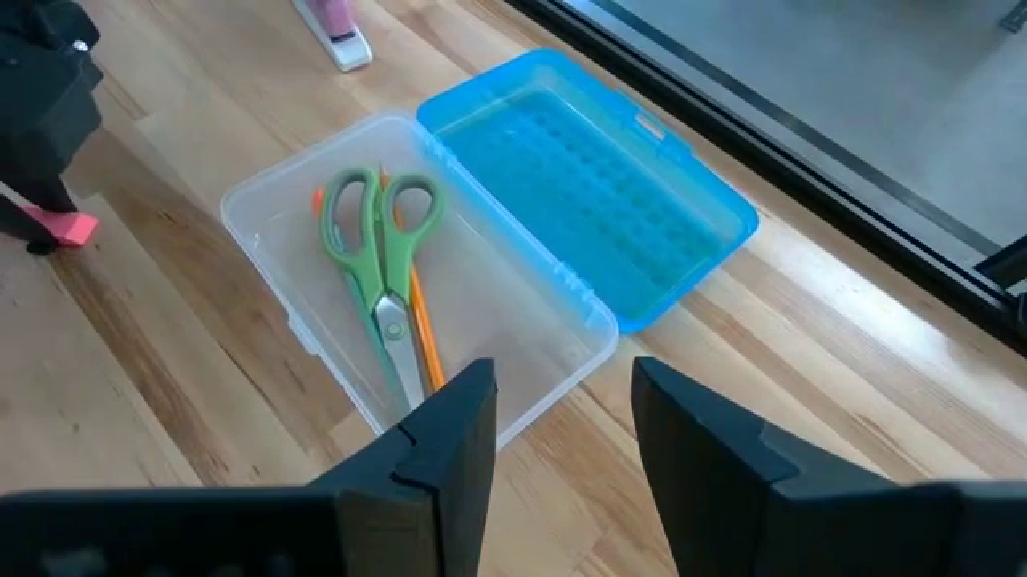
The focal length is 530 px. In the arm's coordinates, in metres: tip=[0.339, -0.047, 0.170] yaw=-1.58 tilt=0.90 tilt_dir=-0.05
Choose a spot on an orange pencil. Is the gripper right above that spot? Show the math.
Orange pencil: pixel (421, 327)
Going straight down, the gripper lands at: (523, 514)
Gap right in the image ≈ -0.060 m
Gap up in the image ≈ 0.096 m
Image right, in the arm's axes = (cos(yaw), sin(yaw)) = (cos(-1.58), sin(-1.58)) = (-0.009, -1.000)
Image up, in the arm's axes = (-sin(yaw), cos(yaw)) = (1.000, -0.009)
Move = gap right × image right + gap up × image up = -0.060 × (-0.009, -1.000) + 0.096 × (1.000, -0.009) = (0.097, 0.059) m
New position = tip + move = (0.339, -0.047) + (0.097, 0.059) = (0.436, 0.012) m
Distance to move = √(0.097² + 0.059²) = 0.114 m
Lined up (within 0.02 m)? 0.114 ≥ 0.02, so no
